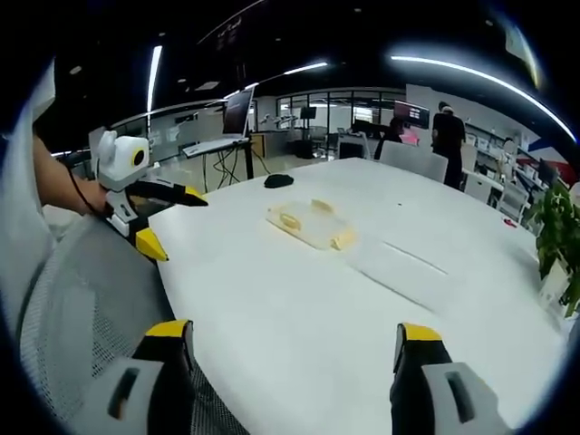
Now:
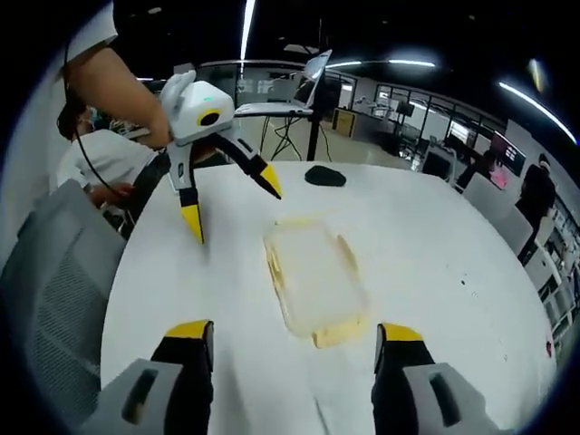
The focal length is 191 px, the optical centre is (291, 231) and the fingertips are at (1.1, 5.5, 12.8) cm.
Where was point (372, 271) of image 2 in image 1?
[342, 211]
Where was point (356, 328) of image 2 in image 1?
[352, 234]
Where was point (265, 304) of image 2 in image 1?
[290, 246]
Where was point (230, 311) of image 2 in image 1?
[267, 262]
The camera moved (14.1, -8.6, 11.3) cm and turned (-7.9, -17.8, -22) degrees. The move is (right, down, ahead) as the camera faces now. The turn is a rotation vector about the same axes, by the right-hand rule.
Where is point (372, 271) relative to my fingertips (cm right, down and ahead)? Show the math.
Same point in image 1: (342, 211)
Lens distortion: small
With the camera's turn undone = (342, 211) rotated by (7.9, 17.8, 22) degrees = (424, 216)
Parallax in y = 216 - 271 = -55 px
Pixels from centre = 216 - 231 = -15 px
Depth = (focal length * move down - pixels from centre * move ahead) / parallax = (191 * (-8.6) - (-15) * 11.3) / (-55) = (-1642.6 - (-169.5)) / (-55) = -1473.1 / (-55) = 26.8 cm
Right of the camera ~ 12.4 cm
Down from the camera ~ 6.1 cm
From the fingertips = (right, down, depth) - fingertips = (12.4, 6.1, 26.8) - (1.1, 5.5, 12.8) = (11.3, 0.6, 14.0) cm
Between the fingers? no
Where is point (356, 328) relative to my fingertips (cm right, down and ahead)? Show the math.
Same point in image 1: (352, 234)
Lens distortion: too large to triangulate
Estimated depth ~ 19.3 cm
Right of the camera ~ 7.6 cm
Down from the camera ~ 11.3 cm
From the fingertips = (right, down, depth) - fingertips = (7.6, 11.3, 19.3) - (1.1, 5.5, 12.8) = (6.5, 5.8, 6.5) cm
Between the fingers? no
